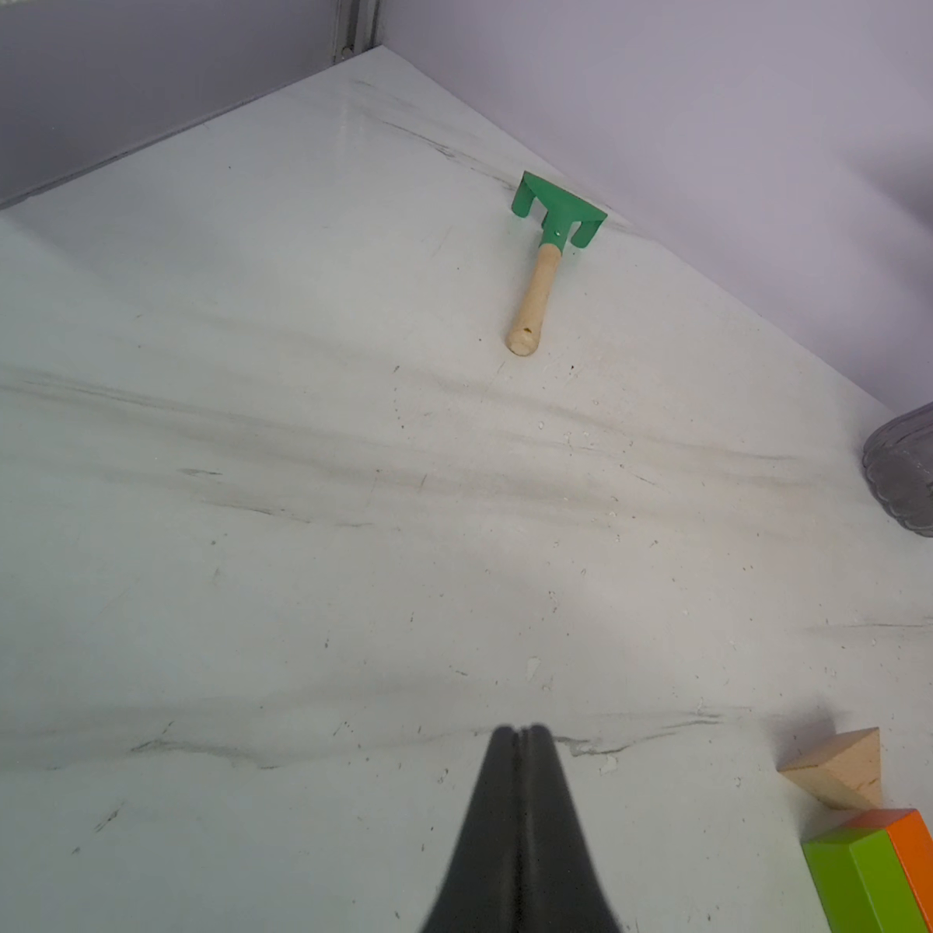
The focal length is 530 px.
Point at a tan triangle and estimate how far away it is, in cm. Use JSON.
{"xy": [836, 772], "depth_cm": 26.4}
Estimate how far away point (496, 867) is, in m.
0.06
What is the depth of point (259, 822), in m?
0.19
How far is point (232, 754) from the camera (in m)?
0.20
